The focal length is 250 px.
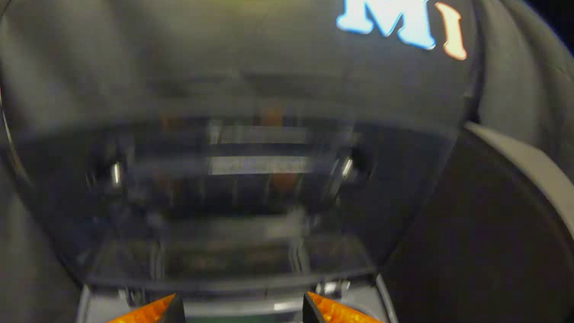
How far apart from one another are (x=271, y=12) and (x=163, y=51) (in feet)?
0.991

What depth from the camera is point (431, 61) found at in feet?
2.350

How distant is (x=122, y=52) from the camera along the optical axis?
1.419 feet

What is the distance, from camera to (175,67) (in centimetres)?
52.1

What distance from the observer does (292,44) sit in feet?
2.008

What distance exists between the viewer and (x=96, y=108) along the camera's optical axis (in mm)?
441

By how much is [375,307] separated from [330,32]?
733 mm

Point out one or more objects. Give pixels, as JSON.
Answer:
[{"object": "transparent lid", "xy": [228, 164]}]

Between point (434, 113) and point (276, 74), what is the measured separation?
634 mm

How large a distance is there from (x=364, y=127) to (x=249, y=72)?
51.4cm

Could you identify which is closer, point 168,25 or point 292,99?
point 168,25

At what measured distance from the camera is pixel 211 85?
580 millimetres

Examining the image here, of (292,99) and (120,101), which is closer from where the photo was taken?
(120,101)

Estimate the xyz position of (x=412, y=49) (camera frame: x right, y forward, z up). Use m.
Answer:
(0.433, 0.684, 0.445)

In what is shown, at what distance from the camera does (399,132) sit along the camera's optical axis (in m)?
0.191

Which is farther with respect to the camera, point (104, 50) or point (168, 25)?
point (168, 25)

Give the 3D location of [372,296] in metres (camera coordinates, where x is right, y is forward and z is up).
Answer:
(0.118, 0.263, -0.191)

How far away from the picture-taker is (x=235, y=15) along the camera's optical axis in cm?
52.9
